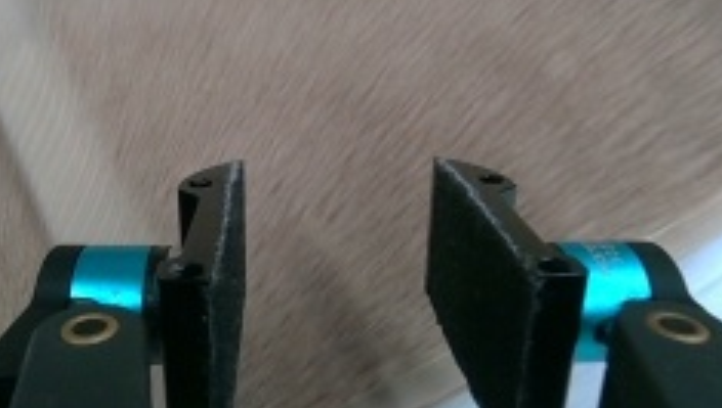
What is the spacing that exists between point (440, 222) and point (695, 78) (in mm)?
91

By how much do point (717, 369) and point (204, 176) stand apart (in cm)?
6.6

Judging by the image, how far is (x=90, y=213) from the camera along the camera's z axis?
142mm

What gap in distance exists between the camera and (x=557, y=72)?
0.160 metres

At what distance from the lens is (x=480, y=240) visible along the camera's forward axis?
8.8cm

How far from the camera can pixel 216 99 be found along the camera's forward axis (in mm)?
156

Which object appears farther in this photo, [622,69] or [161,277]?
[622,69]

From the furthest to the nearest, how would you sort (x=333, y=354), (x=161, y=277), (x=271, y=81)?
(x=271, y=81), (x=333, y=354), (x=161, y=277)

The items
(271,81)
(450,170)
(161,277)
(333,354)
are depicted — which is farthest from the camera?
(271,81)

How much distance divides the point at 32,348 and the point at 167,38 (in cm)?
11.6

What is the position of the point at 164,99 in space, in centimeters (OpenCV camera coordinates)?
(-4.7, -2.5, 15.5)

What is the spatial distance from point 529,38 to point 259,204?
7.6cm

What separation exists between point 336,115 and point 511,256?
0.270 ft

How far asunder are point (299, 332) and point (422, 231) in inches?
1.31

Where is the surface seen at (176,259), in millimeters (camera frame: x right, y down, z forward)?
(-21, 6, 75)

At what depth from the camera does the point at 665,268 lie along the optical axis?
0.274 feet

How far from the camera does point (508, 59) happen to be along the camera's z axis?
0.529 feet

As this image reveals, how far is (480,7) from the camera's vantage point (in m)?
0.168

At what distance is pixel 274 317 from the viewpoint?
13.3 cm

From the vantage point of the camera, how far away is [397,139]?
15.2cm

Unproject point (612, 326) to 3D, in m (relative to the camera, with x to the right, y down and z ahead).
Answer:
(0.027, 0.013, 0.077)

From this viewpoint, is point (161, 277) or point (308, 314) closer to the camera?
point (161, 277)
